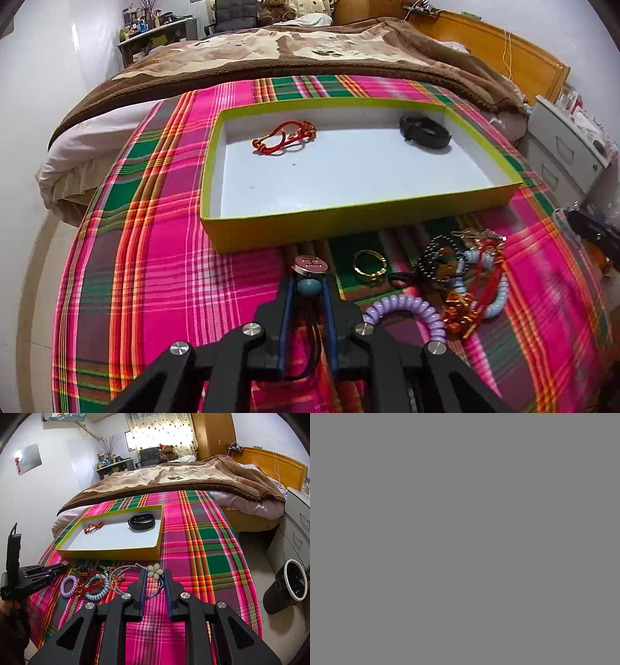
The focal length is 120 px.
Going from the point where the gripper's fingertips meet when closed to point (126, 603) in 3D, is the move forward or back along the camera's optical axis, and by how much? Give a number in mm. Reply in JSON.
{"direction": "back", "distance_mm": 58}

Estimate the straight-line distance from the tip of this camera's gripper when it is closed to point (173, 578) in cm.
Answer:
5.5

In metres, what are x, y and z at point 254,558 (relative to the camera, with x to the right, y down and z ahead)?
(0.743, 0.114, 0.644)

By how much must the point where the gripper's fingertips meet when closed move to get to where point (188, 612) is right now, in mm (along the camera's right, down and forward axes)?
(20, 7, -66)

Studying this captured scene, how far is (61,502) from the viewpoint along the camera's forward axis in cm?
125.7

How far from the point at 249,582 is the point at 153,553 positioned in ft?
0.54

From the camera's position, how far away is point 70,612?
0.14m

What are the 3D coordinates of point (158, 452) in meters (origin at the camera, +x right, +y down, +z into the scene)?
(0.094, -1.857, 1.929)

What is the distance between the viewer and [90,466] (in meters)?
1.79

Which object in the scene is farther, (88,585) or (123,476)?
(123,476)

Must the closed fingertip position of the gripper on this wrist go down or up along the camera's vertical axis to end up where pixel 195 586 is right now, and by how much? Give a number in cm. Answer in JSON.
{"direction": "down", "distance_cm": 2.6}

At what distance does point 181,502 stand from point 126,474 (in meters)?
1.40

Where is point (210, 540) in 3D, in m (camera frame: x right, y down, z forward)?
(0.108, -0.004, 0.213)

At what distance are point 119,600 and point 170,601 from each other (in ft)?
0.12

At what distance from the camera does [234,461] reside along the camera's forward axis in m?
0.95

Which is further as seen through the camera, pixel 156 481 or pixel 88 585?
pixel 156 481

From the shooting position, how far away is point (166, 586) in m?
0.10

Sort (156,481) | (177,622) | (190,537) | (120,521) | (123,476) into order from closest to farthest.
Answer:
(177,622)
(190,537)
(120,521)
(156,481)
(123,476)

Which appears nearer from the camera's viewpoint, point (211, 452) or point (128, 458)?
point (211, 452)

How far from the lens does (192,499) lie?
13.78 inches

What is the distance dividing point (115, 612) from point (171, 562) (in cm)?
14.6

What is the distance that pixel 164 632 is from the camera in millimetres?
115

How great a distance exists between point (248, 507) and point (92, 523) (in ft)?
2.37

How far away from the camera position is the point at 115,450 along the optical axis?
2024 mm

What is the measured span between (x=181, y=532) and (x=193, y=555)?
6.7 centimetres

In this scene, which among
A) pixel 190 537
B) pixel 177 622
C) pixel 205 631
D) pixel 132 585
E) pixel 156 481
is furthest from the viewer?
pixel 156 481

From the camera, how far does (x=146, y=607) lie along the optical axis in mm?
146
